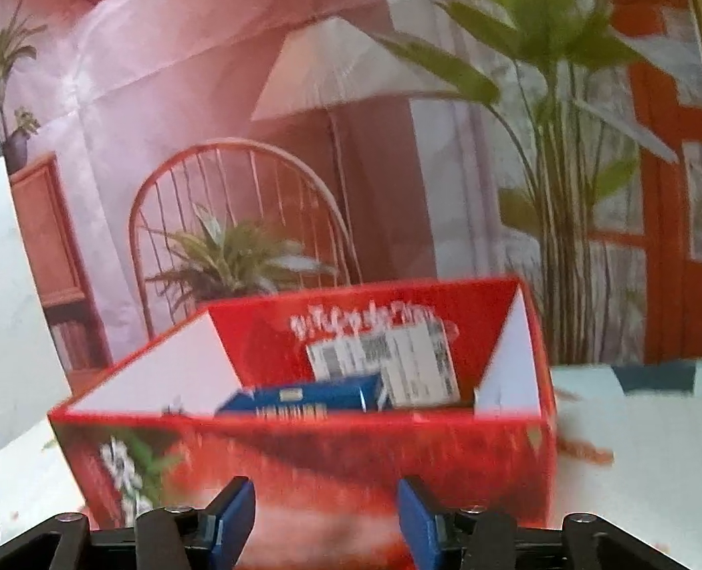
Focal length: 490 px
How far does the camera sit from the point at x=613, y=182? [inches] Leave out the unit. 21.9
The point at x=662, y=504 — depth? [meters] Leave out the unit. 0.276
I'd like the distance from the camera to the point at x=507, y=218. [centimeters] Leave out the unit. 62.5
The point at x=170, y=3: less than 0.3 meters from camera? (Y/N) N
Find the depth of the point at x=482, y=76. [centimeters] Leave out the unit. 58.1
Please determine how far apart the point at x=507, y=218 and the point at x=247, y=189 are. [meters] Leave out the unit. 0.372
